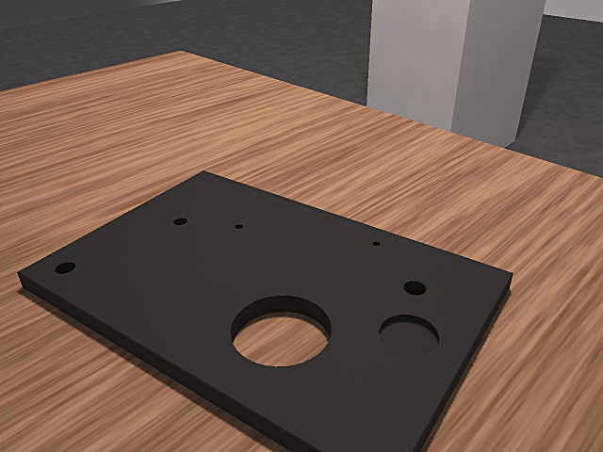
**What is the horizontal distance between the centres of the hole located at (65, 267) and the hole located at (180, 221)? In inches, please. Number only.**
3

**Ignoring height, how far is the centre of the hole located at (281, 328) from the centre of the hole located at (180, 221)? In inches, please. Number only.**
4

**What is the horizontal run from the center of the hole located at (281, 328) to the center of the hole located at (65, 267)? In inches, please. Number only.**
5

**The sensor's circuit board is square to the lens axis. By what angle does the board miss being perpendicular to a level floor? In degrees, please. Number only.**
33

